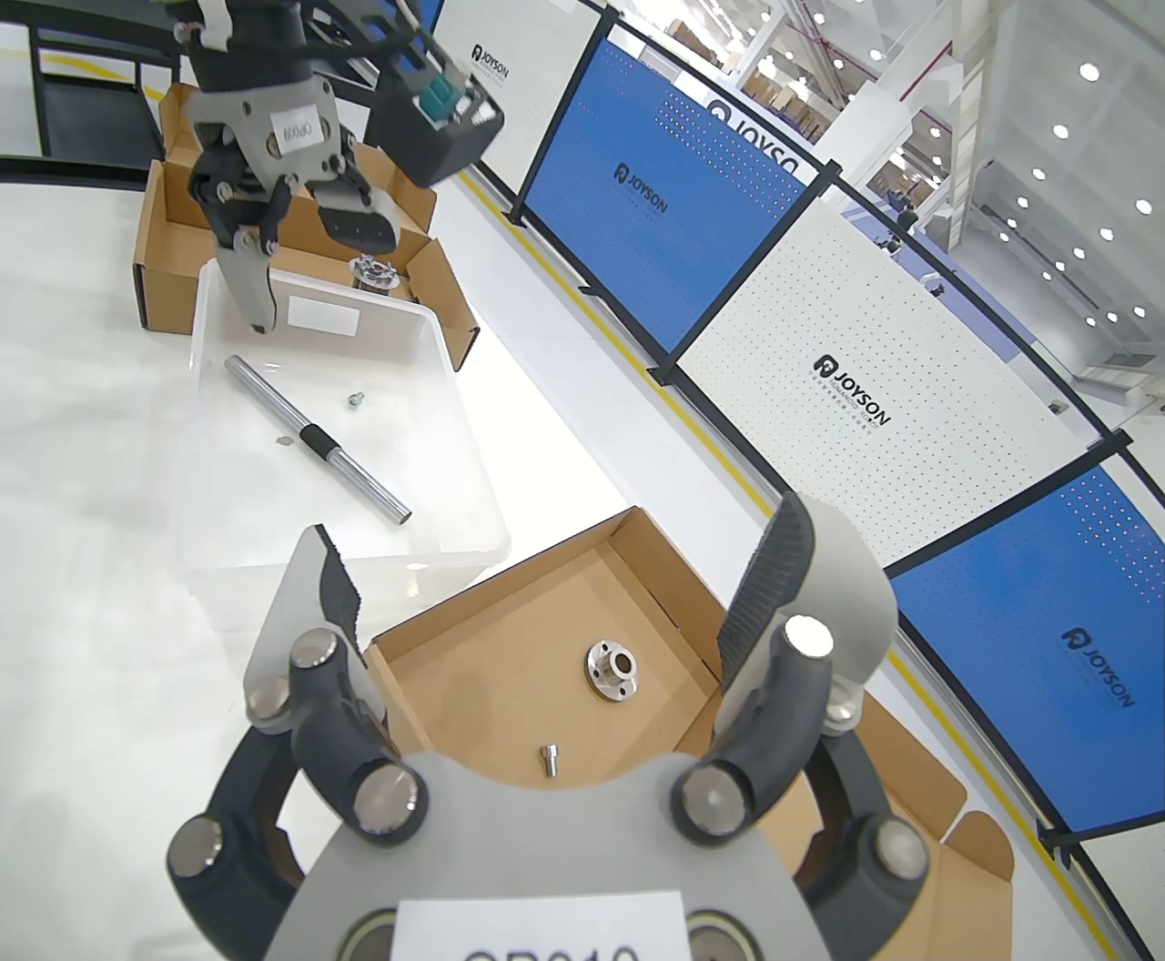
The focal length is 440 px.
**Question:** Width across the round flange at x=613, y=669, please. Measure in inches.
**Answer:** 1.8 inches

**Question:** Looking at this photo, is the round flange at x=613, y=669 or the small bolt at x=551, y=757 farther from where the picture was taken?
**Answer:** the round flange

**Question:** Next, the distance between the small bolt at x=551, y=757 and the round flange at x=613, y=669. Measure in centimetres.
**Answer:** 8.7 centimetres

